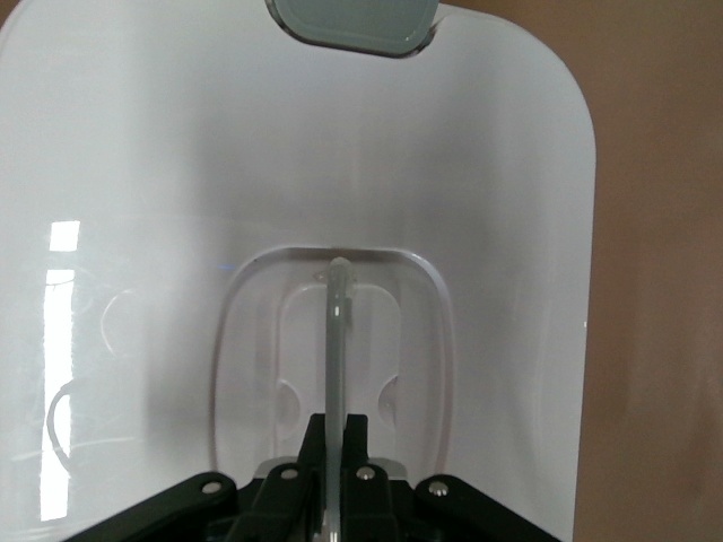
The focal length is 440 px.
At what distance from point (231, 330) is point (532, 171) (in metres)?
0.164

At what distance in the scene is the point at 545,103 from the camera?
8.64 inches

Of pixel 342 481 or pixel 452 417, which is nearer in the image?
pixel 342 481

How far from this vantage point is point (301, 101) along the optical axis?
19.4cm

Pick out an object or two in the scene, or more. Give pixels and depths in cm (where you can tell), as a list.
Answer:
- lid (148, 169): 17.9 cm
- clear recessed handle (337, 328)

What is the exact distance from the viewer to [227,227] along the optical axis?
0.622 ft

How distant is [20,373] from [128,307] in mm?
41

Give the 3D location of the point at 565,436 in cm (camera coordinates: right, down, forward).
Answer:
(9.9, 7.9, 21.5)

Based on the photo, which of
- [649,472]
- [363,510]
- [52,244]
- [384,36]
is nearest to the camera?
[363,510]

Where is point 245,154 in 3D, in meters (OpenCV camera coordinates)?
(-0.052, -0.053, 0.190)

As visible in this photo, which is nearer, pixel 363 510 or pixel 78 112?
pixel 363 510

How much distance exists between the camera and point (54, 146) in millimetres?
164

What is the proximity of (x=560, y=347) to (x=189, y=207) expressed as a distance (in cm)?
18.6

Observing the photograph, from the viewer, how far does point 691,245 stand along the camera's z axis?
422mm

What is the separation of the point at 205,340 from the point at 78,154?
88 mm

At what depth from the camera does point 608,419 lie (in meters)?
0.405

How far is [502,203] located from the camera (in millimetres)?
218

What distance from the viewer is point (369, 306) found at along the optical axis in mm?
204
